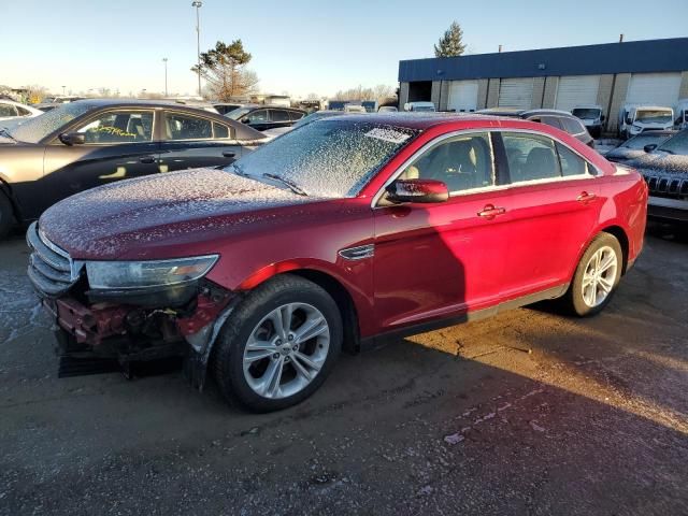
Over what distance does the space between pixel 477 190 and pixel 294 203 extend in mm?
1335

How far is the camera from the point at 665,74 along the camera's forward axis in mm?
32156

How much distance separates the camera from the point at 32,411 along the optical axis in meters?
2.94

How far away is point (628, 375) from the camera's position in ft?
11.9

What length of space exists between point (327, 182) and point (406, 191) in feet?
1.81

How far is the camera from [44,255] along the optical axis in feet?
9.73

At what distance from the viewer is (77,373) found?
2824 millimetres

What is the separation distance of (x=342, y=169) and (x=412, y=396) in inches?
58.1

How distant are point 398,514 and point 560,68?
39981 mm

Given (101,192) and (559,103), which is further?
(559,103)

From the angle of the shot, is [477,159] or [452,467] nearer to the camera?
[452,467]

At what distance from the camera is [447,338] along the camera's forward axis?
162 inches

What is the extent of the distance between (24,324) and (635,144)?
12732 millimetres

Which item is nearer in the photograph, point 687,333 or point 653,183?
point 687,333

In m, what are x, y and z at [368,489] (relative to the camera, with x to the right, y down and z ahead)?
(0.11, 1.05, 2.45)

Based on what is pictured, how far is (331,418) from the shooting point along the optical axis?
3.00 m

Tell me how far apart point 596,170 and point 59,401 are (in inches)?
167

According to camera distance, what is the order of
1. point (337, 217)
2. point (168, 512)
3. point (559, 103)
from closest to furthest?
point (168, 512), point (337, 217), point (559, 103)

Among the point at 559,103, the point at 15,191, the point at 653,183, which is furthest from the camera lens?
the point at 559,103

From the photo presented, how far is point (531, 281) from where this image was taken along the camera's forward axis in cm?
406

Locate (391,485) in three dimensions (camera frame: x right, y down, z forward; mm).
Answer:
(220, 1045, 2482)

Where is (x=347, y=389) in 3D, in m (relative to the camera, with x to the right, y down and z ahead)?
(0.02, 0.81, 3.32)

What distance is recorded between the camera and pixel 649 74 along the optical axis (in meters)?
32.8
